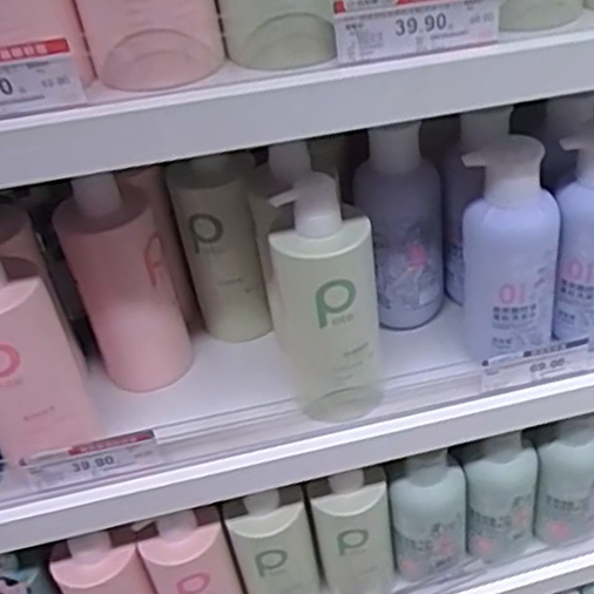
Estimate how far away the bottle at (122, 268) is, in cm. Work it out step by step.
Endpoints: (88, 175), (159, 389)
Physical span ≈ 19.6 cm
Span in the image = √((159 − 88)² + (389 − 175)²) = 225 px
Focal length ≈ 800 px
Distance from the camera = focal length × physical span / span in the image = 800 × 19.6 / 225 = 69.7 cm
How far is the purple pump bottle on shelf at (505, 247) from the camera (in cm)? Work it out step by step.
Endpoints: (510, 134), (510, 355)
Physical span ≈ 18.7 cm
Span in the image = 355 − 134 = 221 px
Distance from the camera = focal length × physical span / span in the image = 800 × 18.7 / 221 = 67.7 cm
